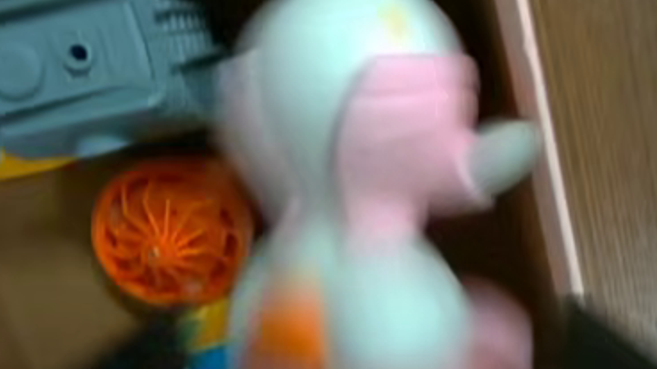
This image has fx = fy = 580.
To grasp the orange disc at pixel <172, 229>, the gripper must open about 5.3 cm.
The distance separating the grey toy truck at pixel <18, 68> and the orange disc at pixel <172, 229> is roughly 7.3 cm.
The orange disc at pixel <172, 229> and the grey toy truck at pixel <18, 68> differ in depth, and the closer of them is the grey toy truck.
